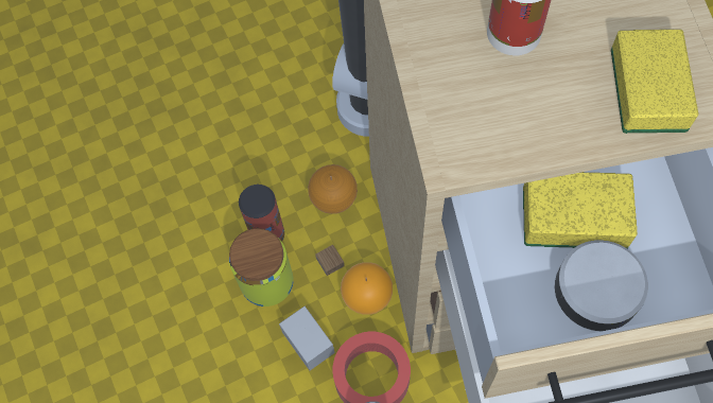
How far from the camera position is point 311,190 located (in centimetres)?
136.2

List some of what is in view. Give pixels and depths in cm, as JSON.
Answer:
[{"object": "jar", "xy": [261, 266], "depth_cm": 123.6}, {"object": "box", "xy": [307, 337], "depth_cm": 127.3}, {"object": "sponge", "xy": [579, 210], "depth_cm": 88.5}]

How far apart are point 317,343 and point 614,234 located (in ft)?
1.734

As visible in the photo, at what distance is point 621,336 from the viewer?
755 mm

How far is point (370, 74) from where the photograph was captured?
3.677ft

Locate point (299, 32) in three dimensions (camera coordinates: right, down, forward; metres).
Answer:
(-0.098, -0.293, 1.544)

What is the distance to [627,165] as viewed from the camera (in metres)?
0.947

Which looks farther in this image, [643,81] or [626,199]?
[626,199]

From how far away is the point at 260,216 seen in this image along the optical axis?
4.143 feet

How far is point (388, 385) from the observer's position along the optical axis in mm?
1291

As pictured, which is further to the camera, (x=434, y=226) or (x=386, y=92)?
(x=386, y=92)

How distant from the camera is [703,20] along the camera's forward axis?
2.818ft

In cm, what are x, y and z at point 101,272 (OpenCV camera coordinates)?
(-39.2, 10.8, 137.6)

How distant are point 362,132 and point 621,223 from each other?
2.071 ft

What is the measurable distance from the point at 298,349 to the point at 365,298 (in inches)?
4.68

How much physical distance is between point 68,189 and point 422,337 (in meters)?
0.624

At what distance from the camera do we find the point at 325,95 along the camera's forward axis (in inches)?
58.70
